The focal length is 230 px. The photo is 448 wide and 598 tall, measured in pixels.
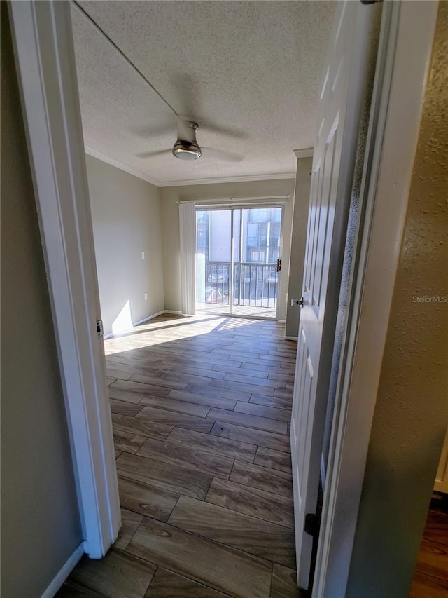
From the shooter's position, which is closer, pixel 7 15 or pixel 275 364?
pixel 7 15

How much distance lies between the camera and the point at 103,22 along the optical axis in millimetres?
1179

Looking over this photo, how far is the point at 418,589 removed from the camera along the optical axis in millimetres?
904

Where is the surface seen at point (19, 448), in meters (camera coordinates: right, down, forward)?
(-0.64, 0.47, 0.72)

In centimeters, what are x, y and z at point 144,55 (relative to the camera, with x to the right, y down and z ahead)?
(-47, -144, 137)

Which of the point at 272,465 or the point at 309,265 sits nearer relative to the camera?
the point at 309,265

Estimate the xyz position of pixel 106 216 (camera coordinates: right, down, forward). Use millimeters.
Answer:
(-1551, -1083, 3057)

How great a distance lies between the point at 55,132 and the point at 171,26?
1.07 metres

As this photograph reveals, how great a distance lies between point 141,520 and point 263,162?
3638 mm

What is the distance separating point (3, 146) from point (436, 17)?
3.27 feet

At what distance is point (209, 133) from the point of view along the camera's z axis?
230 centimetres

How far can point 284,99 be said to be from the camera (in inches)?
68.7

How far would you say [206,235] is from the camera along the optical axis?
4973mm

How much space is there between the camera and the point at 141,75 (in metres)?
1.53

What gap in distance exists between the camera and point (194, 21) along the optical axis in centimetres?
115

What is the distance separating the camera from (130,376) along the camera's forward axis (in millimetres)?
2361

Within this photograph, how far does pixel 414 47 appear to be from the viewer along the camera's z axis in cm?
40

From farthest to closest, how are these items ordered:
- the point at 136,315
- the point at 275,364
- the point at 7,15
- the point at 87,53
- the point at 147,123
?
the point at 136,315 > the point at 275,364 > the point at 147,123 > the point at 87,53 > the point at 7,15

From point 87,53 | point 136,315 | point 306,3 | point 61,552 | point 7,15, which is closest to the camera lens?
point 7,15

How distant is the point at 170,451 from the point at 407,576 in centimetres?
124

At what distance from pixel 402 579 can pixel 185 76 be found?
2.50 m

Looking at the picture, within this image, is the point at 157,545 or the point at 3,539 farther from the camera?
the point at 157,545

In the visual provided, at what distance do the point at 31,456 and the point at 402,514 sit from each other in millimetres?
1090
